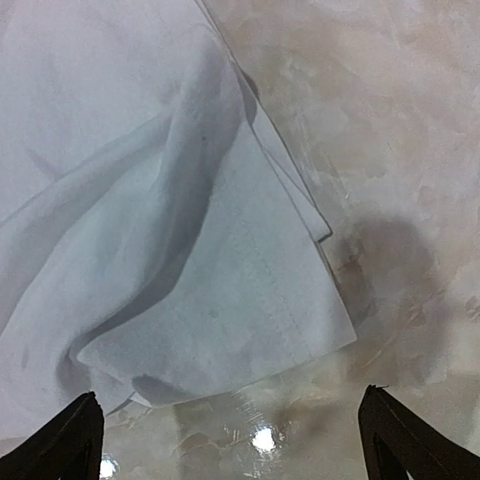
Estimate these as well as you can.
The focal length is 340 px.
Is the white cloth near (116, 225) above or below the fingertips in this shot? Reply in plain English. The white cloth near (116, 225) appears above the fingertips in the shot.
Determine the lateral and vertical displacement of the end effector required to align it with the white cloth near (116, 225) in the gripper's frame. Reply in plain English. In the gripper's own frame, pointing the fingers straight at the white cloth near (116, 225) calls for a shift of 47 millimeters to the left and 35 millimeters up.
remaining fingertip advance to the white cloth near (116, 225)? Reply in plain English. The gripper's remaining advance to be level with the white cloth near (116, 225) is 63 millimeters.
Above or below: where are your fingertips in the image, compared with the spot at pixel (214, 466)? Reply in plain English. In the image, the fingertips are above the spot at pixel (214, 466).
